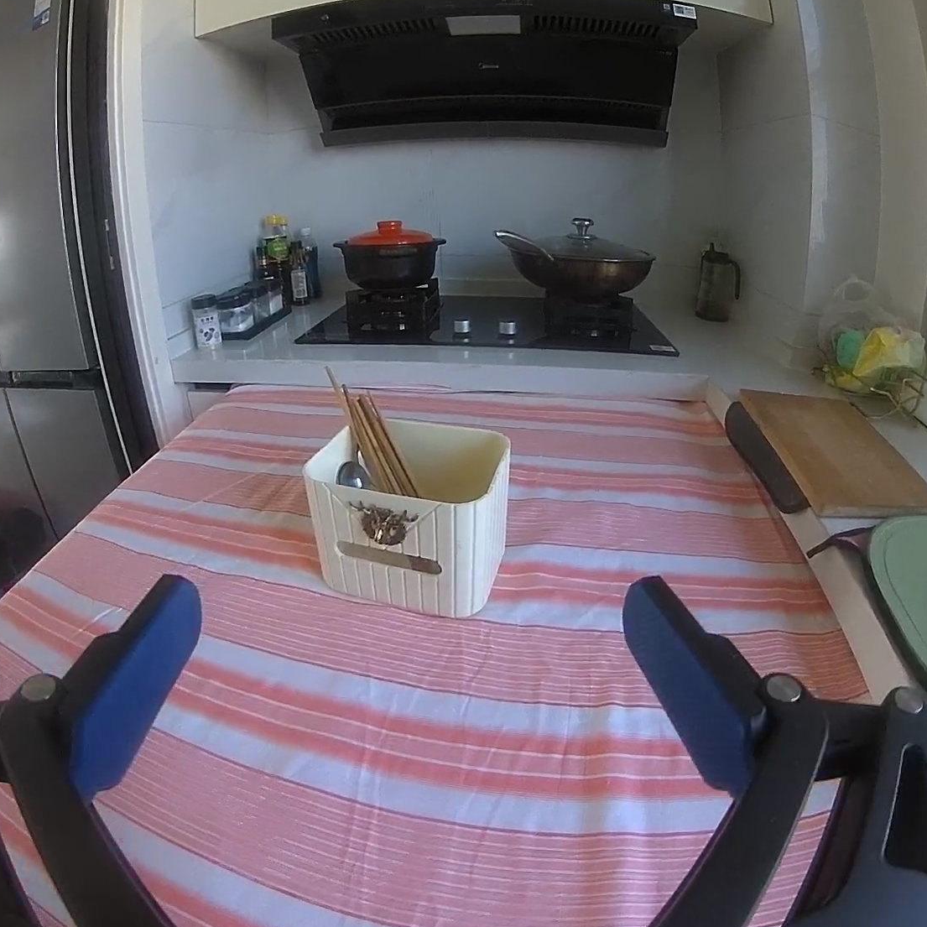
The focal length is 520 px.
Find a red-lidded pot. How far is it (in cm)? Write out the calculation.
Position in the image: (389, 252)
Edge pixels: (344, 259), (436, 251)
Apparent size = √((436 - 344)² + (259 - 251)²) = 92 px
Actual size ≈ 20.0 cm
Depth = focal length · actual size / apparent size = 520 · 20.0 / 92 = 113.0 cm
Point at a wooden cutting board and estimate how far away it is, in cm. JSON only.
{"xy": [839, 450], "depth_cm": 48.0}
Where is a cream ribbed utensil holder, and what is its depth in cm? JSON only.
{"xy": [411, 520], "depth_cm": 39.1}
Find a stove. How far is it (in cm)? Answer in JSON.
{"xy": [486, 326], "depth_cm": 104.5}
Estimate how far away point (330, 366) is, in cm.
89.7
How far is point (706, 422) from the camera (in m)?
0.732
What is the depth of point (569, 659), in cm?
37.4
